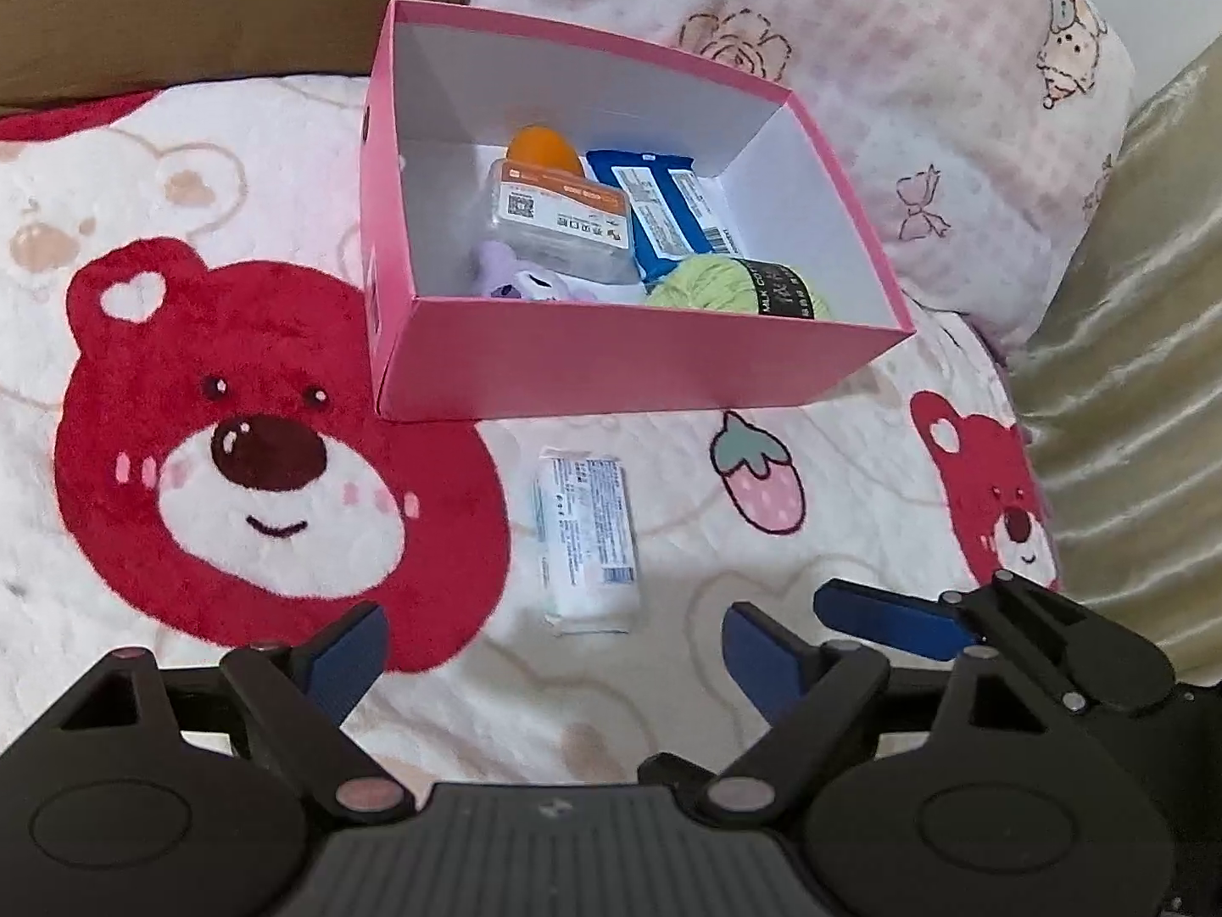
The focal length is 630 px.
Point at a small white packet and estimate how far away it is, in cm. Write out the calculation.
Location: (587, 542)
Edges: (579, 453), (596, 632)
Span in the image = sqrt((596 - 579)^2 + (632 - 453)^2) = 180 px
Actual span ≈ 8.8 cm
Distance from the camera = focal length * actual span / span in the image = 630 * 8.8 / 180 = 30.8 cm
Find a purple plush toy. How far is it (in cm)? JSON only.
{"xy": [518, 276], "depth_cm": 32.2}
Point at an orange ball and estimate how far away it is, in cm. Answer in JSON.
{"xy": [538, 148], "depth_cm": 36.5}
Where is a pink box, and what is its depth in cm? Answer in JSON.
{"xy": [628, 363], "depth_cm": 29.4}
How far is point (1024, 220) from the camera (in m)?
0.45
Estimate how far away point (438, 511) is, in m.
0.30
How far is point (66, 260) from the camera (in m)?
0.27
